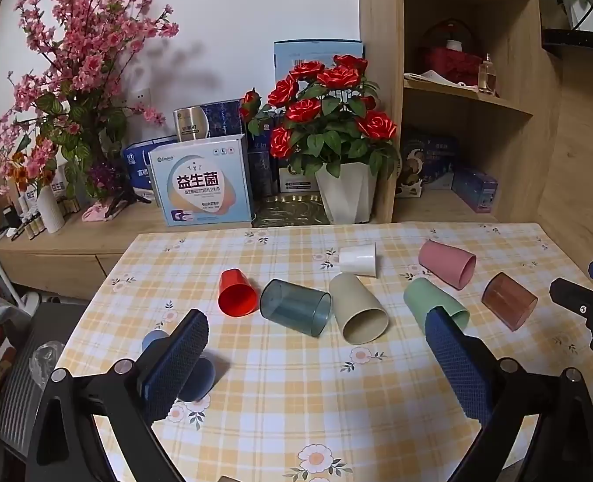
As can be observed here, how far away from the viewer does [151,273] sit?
21.05 inches

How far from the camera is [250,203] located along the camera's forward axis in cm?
73.9

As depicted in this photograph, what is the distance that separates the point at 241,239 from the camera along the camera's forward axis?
63.4 cm

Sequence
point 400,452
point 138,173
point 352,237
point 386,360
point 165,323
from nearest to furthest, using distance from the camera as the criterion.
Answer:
point 400,452 < point 386,360 < point 165,323 < point 352,237 < point 138,173

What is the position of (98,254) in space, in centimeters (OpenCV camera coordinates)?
(-64.4, 4.9, 70.1)

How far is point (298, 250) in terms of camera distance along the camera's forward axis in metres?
0.587

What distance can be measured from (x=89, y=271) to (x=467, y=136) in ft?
4.763

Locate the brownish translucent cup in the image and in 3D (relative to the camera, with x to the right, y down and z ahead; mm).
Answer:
(510,301), at (349, 105, 333)

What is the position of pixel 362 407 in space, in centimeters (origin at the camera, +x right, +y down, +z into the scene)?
(8.0, 21.4, 29.0)

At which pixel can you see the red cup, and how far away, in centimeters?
[237,294], 45.3 centimeters

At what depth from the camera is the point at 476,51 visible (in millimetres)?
597

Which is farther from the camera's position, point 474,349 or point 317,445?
point 317,445

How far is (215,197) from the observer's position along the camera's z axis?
716 millimetres

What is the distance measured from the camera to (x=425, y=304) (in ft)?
1.179

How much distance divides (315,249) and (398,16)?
541 millimetres

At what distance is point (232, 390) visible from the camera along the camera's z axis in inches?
12.64

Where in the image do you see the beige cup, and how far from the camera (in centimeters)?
[359, 308], 34.9 centimeters

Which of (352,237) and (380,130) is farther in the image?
(352,237)

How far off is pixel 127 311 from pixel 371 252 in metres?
0.481

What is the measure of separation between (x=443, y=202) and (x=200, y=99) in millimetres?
918
